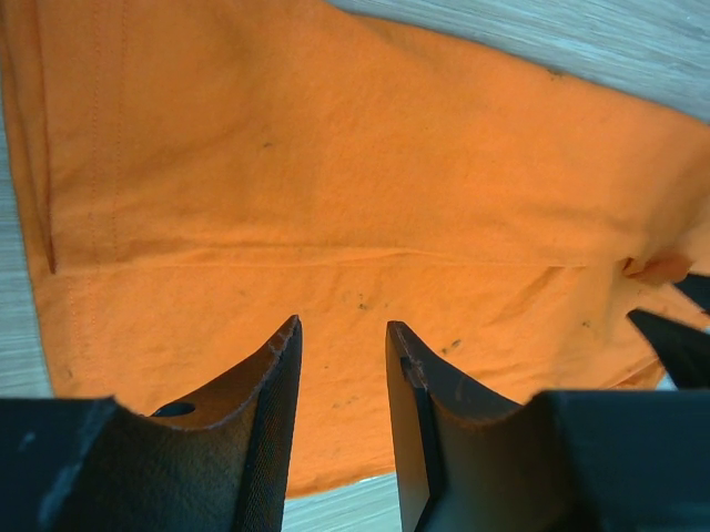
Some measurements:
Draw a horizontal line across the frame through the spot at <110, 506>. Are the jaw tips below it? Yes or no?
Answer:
No.
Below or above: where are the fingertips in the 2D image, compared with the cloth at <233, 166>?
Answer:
The fingertips appear below the cloth at <233, 166> in the 2D image.
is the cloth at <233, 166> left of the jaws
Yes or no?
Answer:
Yes
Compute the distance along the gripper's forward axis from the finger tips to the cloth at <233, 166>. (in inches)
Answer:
Close to 2.3 inches.
